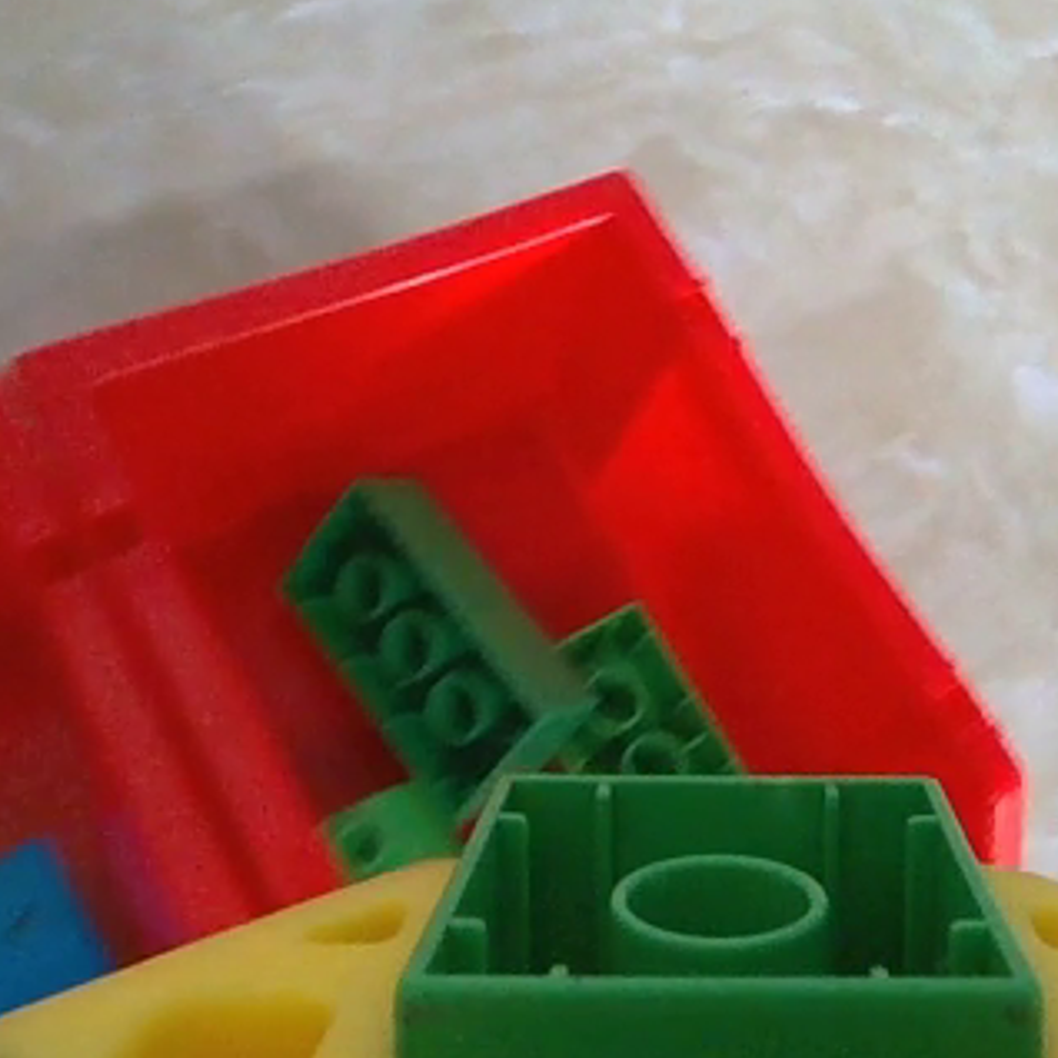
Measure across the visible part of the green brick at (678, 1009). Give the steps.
Real span ≈ 3.2 cm
Edges: (397, 1009), (1039, 1009)
Span in the image = 1039 - 397 = 642 px
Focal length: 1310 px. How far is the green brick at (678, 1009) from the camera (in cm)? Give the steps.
Depth = focal length × real span / span in the image = 1310 × 3.2 / 642 = 6.5 cm
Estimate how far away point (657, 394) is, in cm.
26.8
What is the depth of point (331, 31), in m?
0.352
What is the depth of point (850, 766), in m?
0.260
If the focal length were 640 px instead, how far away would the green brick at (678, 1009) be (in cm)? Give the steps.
Depth = focal length × real span / span in the image = 640 × 3.2 / 642 = 3.2 cm
